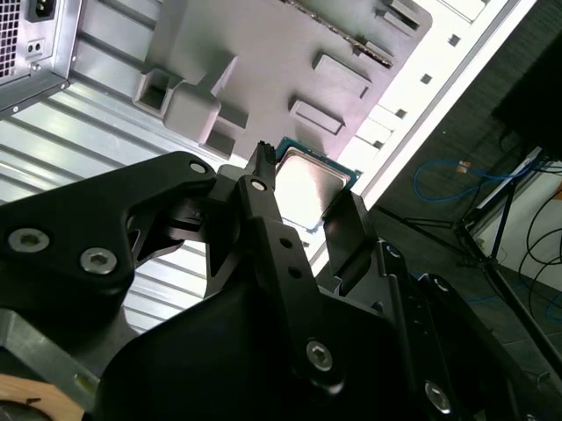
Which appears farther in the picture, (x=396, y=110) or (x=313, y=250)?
(x=313, y=250)

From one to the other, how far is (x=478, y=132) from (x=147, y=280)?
1245 millimetres

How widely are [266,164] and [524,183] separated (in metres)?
1.387

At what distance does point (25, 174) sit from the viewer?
0.406m

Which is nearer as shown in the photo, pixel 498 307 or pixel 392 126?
pixel 392 126

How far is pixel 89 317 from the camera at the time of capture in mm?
64

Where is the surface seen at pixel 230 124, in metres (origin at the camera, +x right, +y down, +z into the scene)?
(-0.046, -0.078, 0.324)

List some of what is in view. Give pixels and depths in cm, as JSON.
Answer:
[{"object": "cpu", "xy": [312, 184], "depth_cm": 15.1}]

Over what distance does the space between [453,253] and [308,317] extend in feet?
5.546

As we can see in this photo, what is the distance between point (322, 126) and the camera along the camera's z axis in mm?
354

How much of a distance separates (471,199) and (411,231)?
267 millimetres

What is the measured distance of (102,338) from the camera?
0.210 feet

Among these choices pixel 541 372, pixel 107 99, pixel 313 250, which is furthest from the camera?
pixel 541 372

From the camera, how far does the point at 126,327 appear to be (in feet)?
0.224

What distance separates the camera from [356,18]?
1.009 ft

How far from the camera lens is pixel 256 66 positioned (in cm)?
33.1

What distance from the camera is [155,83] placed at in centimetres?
33.0

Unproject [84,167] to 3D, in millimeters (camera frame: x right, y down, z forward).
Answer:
(-226, -46, 400)
